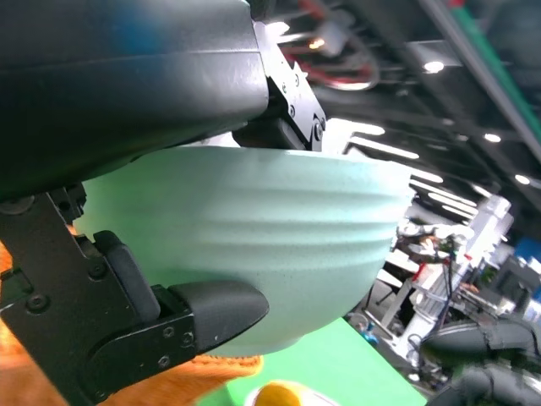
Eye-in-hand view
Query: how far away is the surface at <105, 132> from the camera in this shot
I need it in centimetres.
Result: Around 4.8 cm.
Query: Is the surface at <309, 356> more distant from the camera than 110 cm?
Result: No.
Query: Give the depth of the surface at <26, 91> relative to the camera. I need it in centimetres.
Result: Around 4.2 cm.
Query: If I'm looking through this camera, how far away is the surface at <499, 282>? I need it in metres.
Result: Around 2.899 m.
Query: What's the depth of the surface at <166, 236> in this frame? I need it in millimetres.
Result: Around 95 mm.
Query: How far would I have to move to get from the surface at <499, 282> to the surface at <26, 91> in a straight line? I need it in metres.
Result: Around 3.559 m.
